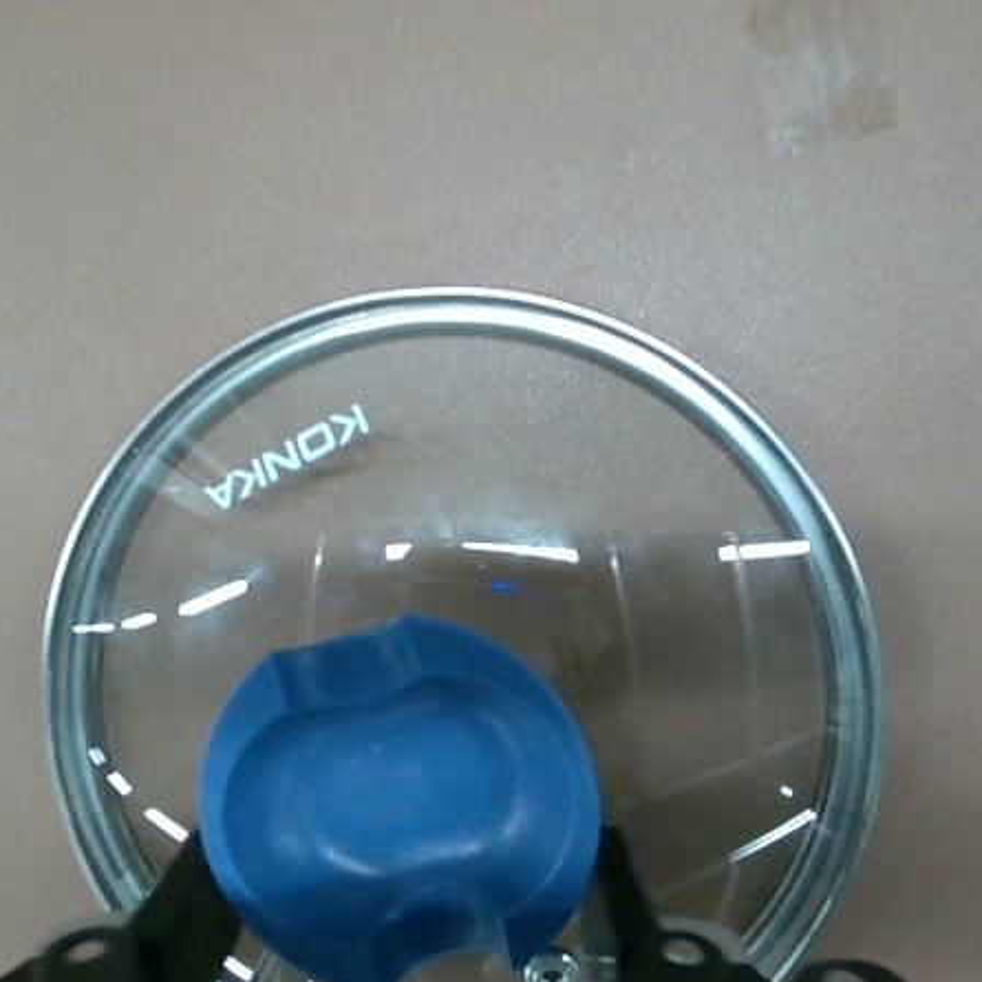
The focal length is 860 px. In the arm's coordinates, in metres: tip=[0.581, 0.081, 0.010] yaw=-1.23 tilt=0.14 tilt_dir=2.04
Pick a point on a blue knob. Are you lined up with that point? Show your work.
Blue knob: at (400, 793)
Where the gripper would land: (410, 862)
Error right in the picture ≈ 0.007 m
Error up in the picture ≈ 0.027 m
Picture right, in the arm's axes = (cos(yaw), sin(yaw)) = (cos(-1.23), sin(-1.23)) = (0.334, -0.942)
Picture up, in the arm's axes = (-sin(yaw), cos(yaw)) = (0.942, 0.334)
Move = error right · picture right + error up · picture up = 0.007 · (0.334, -0.942) + 0.027 · (0.942, 0.334) = (0.028, 0.002) m
New position = tip + move = (0.581, 0.081) + (0.028, 0.002) = (0.609, 0.083) m
Length of the move = √(0.028² + 0.002²) = 0.028 m
Lined up (within 0.02 m)? 0.028 ≥ 0.02, so no
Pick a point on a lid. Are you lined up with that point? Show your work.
Lid: at (504, 464)
Where the gripper would land: (410, 862)
Error right in the picture ≈ 0.017 m
Error up in the picture ≈ 0.076 m
Picture right, in the arm's axes = (cos(yaw), sin(yaw)) = (cos(-1.23), sin(-1.23)) = (0.334, -0.942)
Picture up, in the arm's axes = (-sin(yaw), cos(yaw)) = (0.942, 0.334)
Move = error right · picture right + error up · picture up = 0.017 · (0.334, -0.942) + 0.076 · (0.942, 0.334) = (0.077, 0.009) m
New position = tip + move = (0.581, 0.081) + (0.077, 0.009) = (0.658, 0.090) m
Length of the move = √(0.077² + 0.009²) = 0.078 m
Lined up (within 0.02 m)? 0.078 ≥ 0.02, so no
